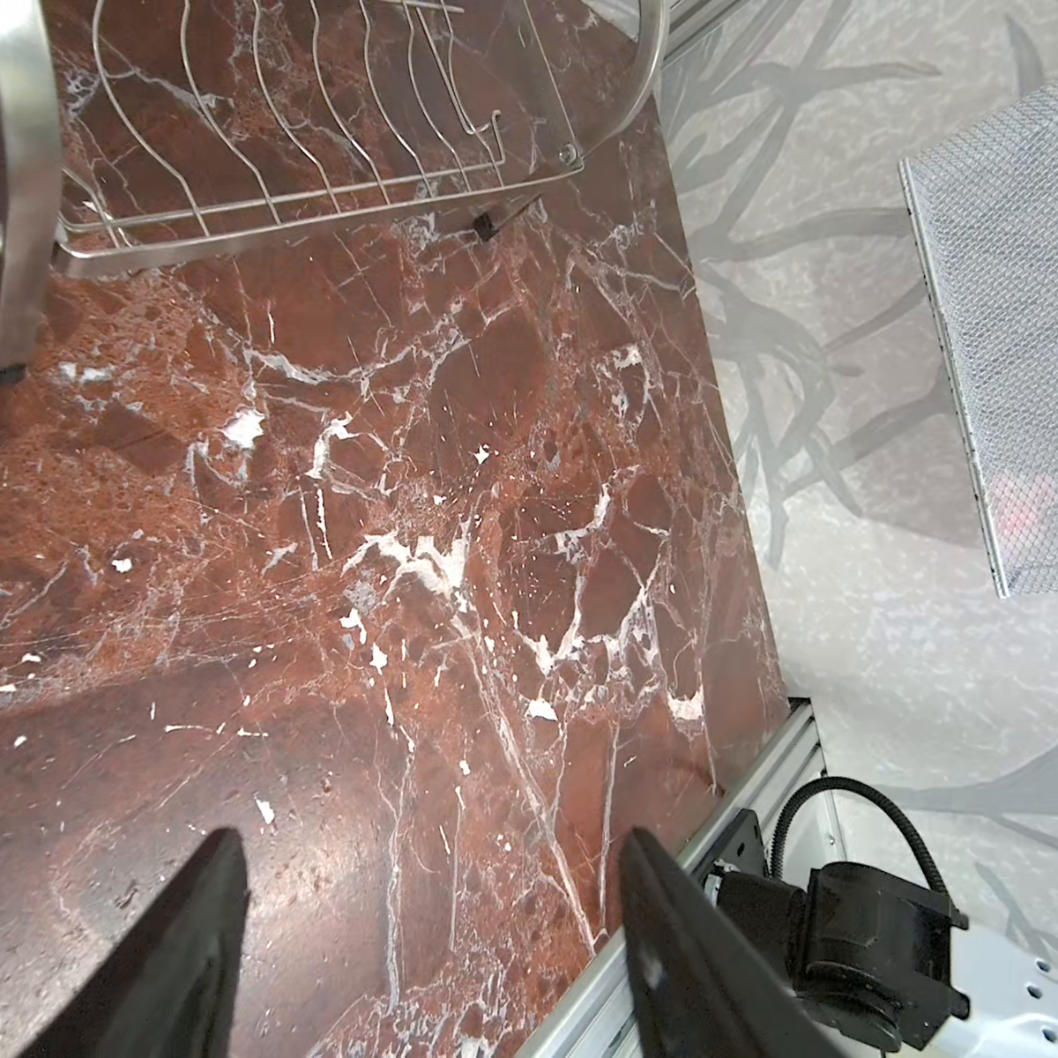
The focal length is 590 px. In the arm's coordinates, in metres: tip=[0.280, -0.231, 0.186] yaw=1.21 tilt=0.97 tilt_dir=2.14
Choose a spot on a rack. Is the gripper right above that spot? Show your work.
Rack: pixel (182, 130)
Spot straight below the gripper: (120, 772)
Gap right in the image ~ -0.009 m, after correcting for the viewing angle (in raw pixels, the point is right of the landing spot)
Gap up in the image ~ 0.264 m
Image right, in the arm's axes = (cos(yaw), sin(yaw)) = (cos(1.21), sin(1.21)) = (0.353, 0.936)
Image up, in the arm's axes = (-sin(yaw), cos(yaw)) = (-0.936, 0.353)
Move = gap right * image right + gap up * image up = -0.009 * (0.353, 0.936) + 0.264 * (-0.936, 0.353) = (-0.250, 0.085) m
New position = tip + move = (0.280, -0.231) + (-0.250, 0.085) = (0.030, -0.146) m
Length of the move = sqrt((-0.250)**2 + 0.085**2) = 0.264 m
Lined up (within 0.02 m)? 0.264 >= 0.02, so no
